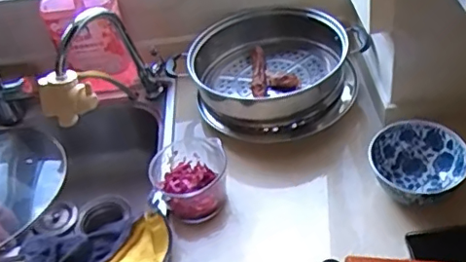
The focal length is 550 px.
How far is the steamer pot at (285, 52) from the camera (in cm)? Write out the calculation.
Edge pixels: (188, 74), (356, 74)
True size ≈ 31.3 cm
Size in the image = 356 − 188 = 168 px
Depth = focal length × true size / size in the image = 550 × 31.3 / 168 = 102.5 cm
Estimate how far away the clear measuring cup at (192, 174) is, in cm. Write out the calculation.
Edge pixels: (189, 137), (189, 222)
True size ≈ 13.4 cm
Size in the image = 222 − 137 = 85 px
Depth = focal length × true size / size in the image = 550 × 13.4 / 85 = 86.7 cm
